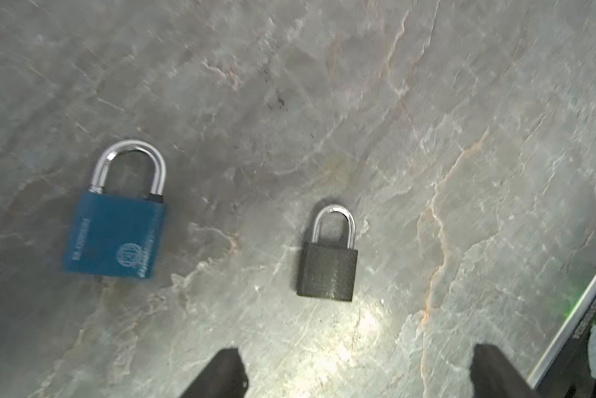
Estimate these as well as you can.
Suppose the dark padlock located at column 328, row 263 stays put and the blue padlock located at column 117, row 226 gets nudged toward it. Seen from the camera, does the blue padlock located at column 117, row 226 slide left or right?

right

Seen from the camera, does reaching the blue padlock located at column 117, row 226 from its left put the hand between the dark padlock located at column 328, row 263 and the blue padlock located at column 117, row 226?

no

